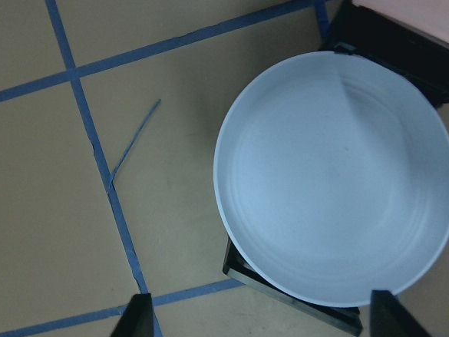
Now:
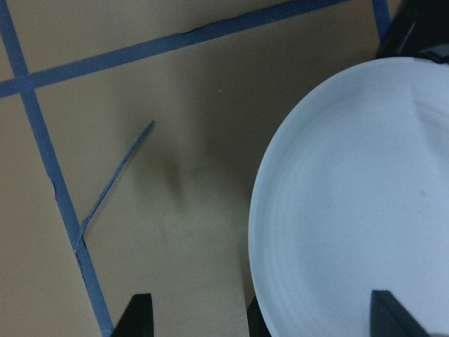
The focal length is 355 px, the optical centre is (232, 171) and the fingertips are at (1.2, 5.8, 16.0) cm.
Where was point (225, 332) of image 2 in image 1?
[213, 253]
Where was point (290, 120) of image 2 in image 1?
[245, 93]
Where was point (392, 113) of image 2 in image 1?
[325, 91]
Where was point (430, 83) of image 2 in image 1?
[350, 69]
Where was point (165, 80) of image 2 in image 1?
[168, 70]
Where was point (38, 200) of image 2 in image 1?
[82, 156]
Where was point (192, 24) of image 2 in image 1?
[186, 30]
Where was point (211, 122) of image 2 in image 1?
[200, 100]
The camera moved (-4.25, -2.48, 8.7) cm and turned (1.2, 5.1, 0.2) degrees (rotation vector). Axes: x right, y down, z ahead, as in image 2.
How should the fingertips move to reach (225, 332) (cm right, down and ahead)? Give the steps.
Match in image 1: (213, 253)
Lens distortion: small
Without the rotation = (213, 253) rotated by (-1.2, -5.1, -0.2) degrees = (181, 262)
Parallax in y = 262 − 332 = -70 px
Pixels from centre = 262 − 171 = 91 px
Depth = (focal length × move down − pixels from centre × move ahead) / parallax = (355 × (-2.48) − 91 × 8.7) / (-70) = (-880.4 − 791.7) / (-70) = -1672.1 / (-70) = 23.9 cm
Right of the camera = (x − centre x) × depth / focal length = (225 − 232) × 23.9 / 355 = -0.5 cm
Down from the camera = (y − centre y) × depth / focal length = (332 − 171) × 23.9 / 355 = 10.8 cm
From the fingertips = (right, down, depth) − fingertips = (-0.5, 10.8, 23.9) − (1.2, 5.8, 16.0) = (-1.7, 5.0, 7.9) cm
Between the fingers? no
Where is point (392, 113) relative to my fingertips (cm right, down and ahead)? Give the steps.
Match in image 1: (325, 91)
Lens distortion: small
Without the rotation = (325, 91) rotated by (-1.2, -5.1, -0.2) degrees = (291, 100)
Parallax in x = 291 − 392 = -101 px
Pixels from centre = 291 − 232 = 59 px
Depth = (focal length × move right − pixels from centre × move ahead) / parallax = (355 × (-4.25) − 59 × 8.7) / (-101) = (-1508.75 − 513.3) / (-101) = -2022.05 / (-101) = 20.0 cm
Right of the camera = (x − centre x) × depth / focal length = (392 − 232) × 20.0 / 355 = 9.0 cm
Down from the camera = (y − centre y) × depth / focal length = (113 − 171) × 20.0 / 355 = -3.3 cm
From the fingertips = (right, down, depth) − fingertips = (9.0, -3.3, 20.0) − (1.2, 5.8, 16.0) = (7.8, -9.1, 4.0) cm
Between the fingers? no
